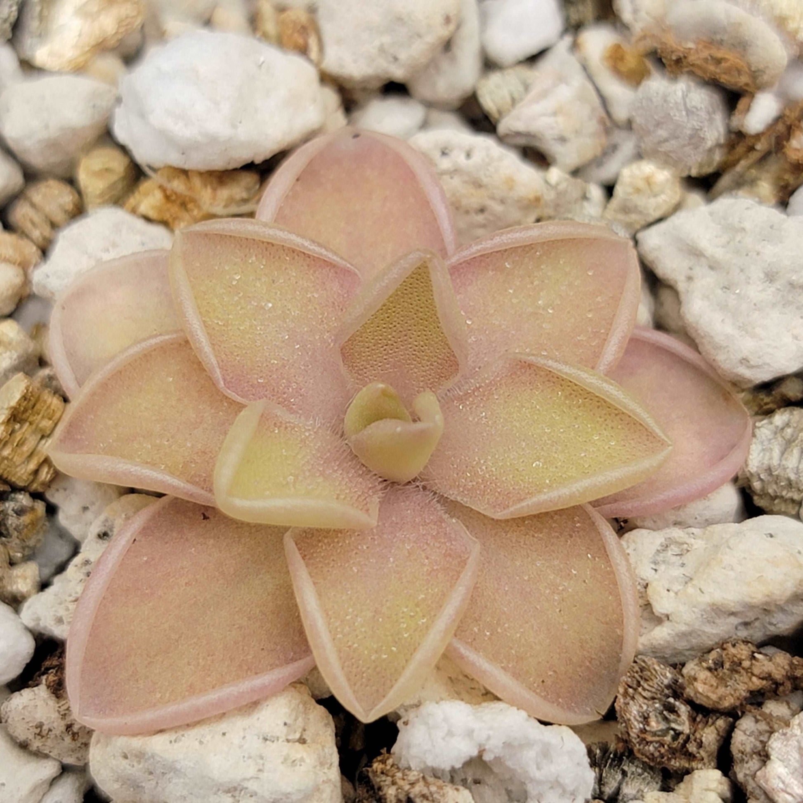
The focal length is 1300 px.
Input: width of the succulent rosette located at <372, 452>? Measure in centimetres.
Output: 3.8
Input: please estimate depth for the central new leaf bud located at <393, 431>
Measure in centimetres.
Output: 7.0
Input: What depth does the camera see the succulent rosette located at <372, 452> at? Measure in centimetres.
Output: 7.2
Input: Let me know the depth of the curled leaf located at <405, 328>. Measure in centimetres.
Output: 7.5
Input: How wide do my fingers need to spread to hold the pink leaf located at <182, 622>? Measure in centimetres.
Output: 1.2
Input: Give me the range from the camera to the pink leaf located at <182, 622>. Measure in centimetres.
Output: 7.1
